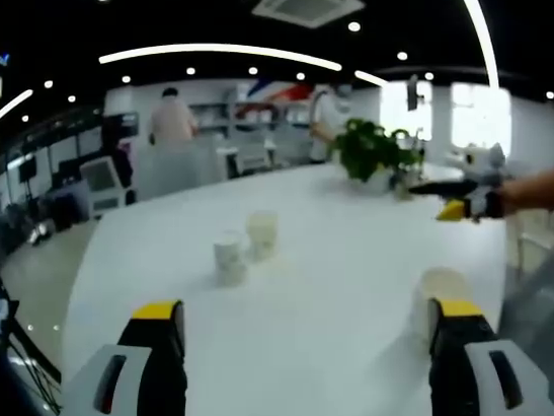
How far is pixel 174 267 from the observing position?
0.421m

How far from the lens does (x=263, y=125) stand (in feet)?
17.600

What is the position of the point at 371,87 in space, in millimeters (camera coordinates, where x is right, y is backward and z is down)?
(2775, -5411, -3704)

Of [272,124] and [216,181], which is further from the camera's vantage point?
[272,124]

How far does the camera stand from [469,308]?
6.0 cm

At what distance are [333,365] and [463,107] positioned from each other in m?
5.867

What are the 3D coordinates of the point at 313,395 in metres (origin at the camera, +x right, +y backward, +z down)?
(0.033, -0.169, 0.206)

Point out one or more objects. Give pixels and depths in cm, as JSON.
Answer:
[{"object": "white desk", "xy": [339, 265], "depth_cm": 40.3}, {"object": "paper cup", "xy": [229, 261], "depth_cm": 35.3}]

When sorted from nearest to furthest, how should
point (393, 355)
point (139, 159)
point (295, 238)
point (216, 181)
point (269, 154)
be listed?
point (393, 355) < point (295, 238) < point (139, 159) < point (216, 181) < point (269, 154)

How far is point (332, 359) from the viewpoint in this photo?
0.213 meters

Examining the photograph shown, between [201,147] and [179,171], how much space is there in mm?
171

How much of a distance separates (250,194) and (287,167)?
1.272m

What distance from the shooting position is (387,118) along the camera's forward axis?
521.8 centimetres

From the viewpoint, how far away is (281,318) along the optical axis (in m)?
0.290

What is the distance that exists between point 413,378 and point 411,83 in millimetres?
2352

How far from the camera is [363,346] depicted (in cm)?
22.3

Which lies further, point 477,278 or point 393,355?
point 477,278

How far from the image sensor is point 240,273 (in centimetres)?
36.6
